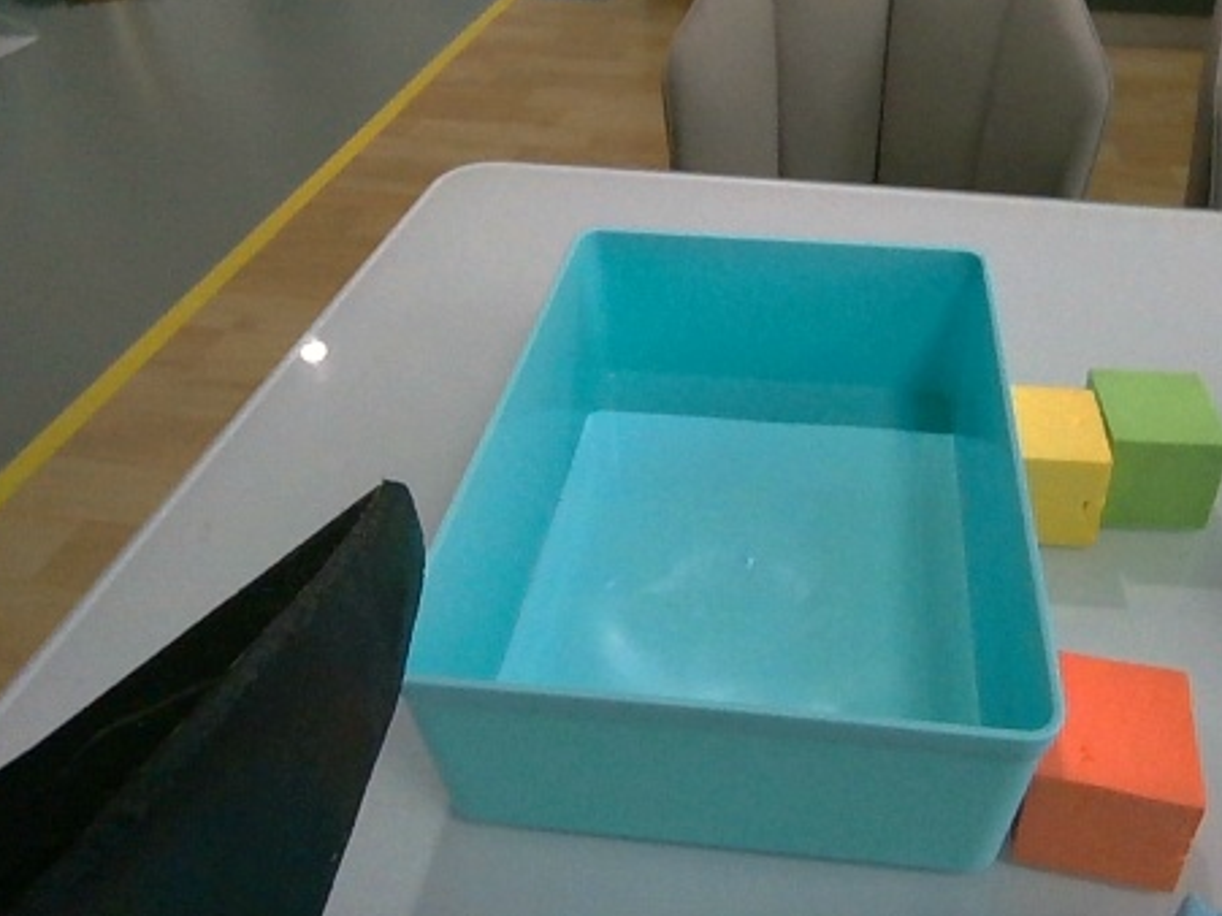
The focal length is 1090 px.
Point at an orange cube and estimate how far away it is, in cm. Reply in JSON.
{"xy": [1114, 800], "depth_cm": 38.9}
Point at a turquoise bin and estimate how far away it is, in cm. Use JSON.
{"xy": [735, 597], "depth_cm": 53.8}
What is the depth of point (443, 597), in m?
0.428
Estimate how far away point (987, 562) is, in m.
0.503
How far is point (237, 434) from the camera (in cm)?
65.0
